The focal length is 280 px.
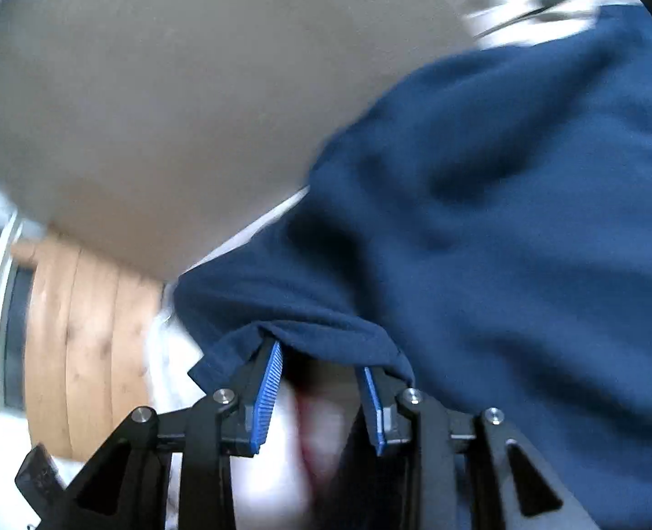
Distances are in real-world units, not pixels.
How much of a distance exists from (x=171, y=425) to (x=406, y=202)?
0.447ft

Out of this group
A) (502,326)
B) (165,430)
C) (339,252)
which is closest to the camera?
(165,430)

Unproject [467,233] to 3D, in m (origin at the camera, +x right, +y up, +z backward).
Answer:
(0.069, 0.016, -0.124)

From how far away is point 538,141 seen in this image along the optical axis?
4.40 inches

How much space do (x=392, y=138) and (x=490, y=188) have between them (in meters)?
0.06

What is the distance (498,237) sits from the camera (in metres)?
0.12

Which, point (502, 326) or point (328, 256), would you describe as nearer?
point (502, 326)

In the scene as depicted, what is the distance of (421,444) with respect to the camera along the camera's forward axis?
0.182 ft

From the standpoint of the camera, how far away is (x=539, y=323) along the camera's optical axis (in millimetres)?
95

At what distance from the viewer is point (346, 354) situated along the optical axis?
9.9cm

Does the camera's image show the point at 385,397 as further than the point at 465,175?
No

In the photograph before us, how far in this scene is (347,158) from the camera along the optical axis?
0.15 metres

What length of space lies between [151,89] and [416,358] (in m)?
0.29

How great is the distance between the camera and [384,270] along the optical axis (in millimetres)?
126

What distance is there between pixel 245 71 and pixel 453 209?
0.20 meters

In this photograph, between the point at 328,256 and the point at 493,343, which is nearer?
the point at 493,343

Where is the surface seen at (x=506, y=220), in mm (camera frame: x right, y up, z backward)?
(89, 22, -116)

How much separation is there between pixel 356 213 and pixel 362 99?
0.511ft

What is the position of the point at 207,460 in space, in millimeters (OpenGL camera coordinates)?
(-27, -45, -49)

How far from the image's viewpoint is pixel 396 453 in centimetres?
6.2

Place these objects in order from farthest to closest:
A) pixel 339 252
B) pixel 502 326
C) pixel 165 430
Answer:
pixel 339 252
pixel 502 326
pixel 165 430

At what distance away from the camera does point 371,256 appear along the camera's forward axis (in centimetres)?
13.1

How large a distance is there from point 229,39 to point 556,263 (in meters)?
0.26
